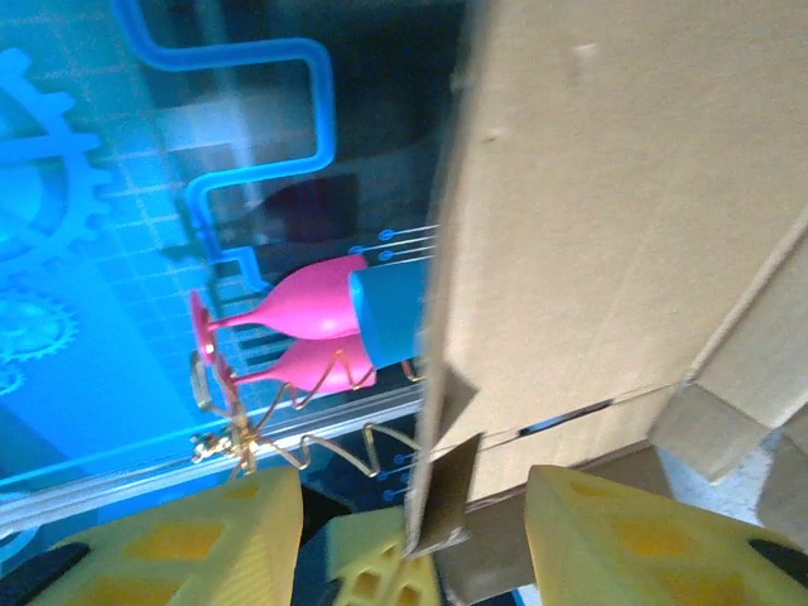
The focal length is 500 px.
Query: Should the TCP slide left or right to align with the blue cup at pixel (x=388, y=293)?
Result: Left.
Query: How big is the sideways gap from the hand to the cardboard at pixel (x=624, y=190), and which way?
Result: Right by 6.4 cm.
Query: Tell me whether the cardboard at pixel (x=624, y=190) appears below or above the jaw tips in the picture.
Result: Above.
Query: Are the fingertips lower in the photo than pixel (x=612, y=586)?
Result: Nope.
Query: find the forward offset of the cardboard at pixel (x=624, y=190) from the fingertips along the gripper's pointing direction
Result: Approx. 8.0 cm.
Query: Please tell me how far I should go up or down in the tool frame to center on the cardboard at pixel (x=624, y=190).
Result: Up by 3.9 cm.
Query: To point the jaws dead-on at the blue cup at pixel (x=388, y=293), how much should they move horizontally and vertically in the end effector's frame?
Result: Left by 1.6 cm / down by 8.7 cm.
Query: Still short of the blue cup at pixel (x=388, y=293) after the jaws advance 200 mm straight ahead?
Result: Yep.
